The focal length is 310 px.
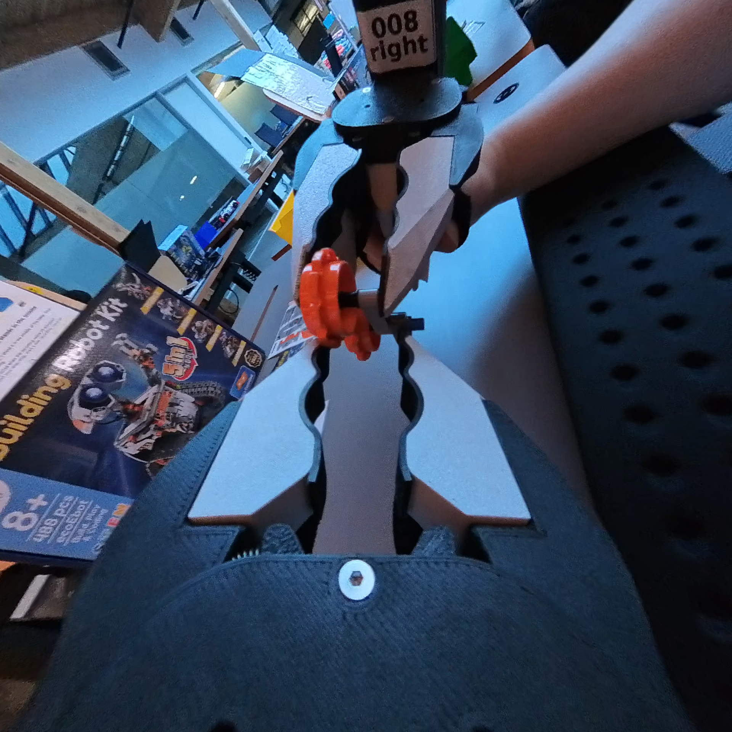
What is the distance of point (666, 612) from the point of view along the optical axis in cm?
10.3

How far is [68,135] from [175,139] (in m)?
1.551

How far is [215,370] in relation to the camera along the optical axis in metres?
0.445

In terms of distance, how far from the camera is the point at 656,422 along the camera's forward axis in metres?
0.128

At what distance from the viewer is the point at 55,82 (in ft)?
12.293

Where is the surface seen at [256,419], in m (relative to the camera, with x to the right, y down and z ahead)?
(-0.031, 0.015, 0.087)

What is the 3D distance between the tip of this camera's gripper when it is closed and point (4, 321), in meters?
0.539

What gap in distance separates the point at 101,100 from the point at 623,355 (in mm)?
6483

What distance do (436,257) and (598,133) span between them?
0.518 feet

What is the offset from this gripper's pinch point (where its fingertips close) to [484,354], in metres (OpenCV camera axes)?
(0.090, 0.006, 0.079)

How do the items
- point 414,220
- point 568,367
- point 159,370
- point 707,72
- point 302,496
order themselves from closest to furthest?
1. point 302,496
2. point 414,220
3. point 568,367
4. point 707,72
5. point 159,370

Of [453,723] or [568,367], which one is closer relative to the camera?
[453,723]

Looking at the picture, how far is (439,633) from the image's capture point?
0.044 meters

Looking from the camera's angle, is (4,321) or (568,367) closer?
(568,367)

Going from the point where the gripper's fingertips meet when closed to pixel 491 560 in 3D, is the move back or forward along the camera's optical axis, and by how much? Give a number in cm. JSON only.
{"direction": "back", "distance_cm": 9.7}

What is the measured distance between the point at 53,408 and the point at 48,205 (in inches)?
127.21

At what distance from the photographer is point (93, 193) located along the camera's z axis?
3.862 meters

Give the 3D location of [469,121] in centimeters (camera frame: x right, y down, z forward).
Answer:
(5.2, -12.3, 15.5)

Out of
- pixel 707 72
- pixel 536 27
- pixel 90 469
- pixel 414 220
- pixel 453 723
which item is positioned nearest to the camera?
pixel 453 723

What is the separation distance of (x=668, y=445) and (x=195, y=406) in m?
0.455

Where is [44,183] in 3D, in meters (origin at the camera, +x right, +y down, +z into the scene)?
(-2.435, -1.377, 2.323)

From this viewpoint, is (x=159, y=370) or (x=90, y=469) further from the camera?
(x=159, y=370)

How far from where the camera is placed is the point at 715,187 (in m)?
0.165

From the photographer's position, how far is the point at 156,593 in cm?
5.2

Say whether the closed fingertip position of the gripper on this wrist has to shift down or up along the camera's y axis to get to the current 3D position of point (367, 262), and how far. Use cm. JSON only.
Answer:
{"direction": "up", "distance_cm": 6.2}

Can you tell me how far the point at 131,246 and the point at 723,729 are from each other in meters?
2.209

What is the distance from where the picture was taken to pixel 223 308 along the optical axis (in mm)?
2354
